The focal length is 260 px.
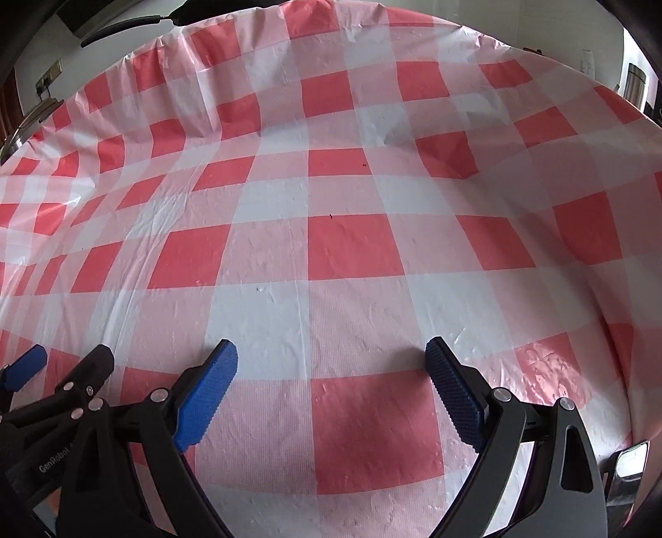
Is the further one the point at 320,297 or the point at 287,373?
the point at 320,297

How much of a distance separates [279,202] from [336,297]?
0.097m

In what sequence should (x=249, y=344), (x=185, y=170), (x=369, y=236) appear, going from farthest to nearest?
(x=185, y=170) → (x=369, y=236) → (x=249, y=344)

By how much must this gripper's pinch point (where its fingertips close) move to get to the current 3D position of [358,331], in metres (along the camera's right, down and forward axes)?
(0.012, -0.007, -0.002)

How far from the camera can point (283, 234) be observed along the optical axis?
17.0 centimetres

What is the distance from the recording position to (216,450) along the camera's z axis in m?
0.089

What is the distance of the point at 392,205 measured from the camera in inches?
7.41

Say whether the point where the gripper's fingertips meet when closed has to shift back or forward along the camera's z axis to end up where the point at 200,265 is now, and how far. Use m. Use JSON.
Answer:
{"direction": "forward", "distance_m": 0.026}

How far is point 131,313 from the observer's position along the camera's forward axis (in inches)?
5.18

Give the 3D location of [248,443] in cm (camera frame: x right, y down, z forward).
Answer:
(-3.7, 7.6, 9.3)

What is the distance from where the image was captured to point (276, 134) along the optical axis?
265 mm

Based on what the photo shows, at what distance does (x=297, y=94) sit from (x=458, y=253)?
0.821 ft

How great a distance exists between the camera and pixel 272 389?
4.30 inches

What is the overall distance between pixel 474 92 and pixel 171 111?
37.3cm

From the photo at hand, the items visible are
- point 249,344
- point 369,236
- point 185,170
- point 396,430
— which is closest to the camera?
point 396,430

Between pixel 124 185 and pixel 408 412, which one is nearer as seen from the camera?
pixel 408 412

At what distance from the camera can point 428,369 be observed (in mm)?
108

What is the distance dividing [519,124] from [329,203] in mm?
211

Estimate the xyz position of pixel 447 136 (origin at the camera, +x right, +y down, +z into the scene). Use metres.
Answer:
(0.120, -0.144, 0.218)

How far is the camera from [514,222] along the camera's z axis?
0.180 m

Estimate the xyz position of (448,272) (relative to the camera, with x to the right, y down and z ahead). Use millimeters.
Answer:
(73, -1, 149)

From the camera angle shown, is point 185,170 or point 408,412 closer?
point 408,412

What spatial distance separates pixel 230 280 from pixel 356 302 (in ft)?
0.252

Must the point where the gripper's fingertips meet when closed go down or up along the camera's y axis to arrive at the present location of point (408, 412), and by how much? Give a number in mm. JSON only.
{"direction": "down", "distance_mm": 27}

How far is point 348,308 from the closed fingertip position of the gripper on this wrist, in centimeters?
2.1

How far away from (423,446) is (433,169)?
0.233m

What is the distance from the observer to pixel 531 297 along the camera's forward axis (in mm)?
135
